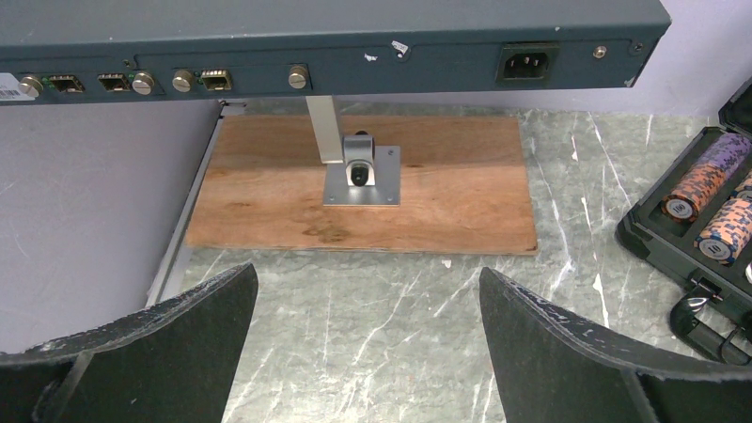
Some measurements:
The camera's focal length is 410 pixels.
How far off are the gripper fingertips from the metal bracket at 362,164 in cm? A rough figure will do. 36 cm
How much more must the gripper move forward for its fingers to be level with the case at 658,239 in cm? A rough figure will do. 19 cm
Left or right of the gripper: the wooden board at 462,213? Right
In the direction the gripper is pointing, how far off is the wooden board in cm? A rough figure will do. 26 cm
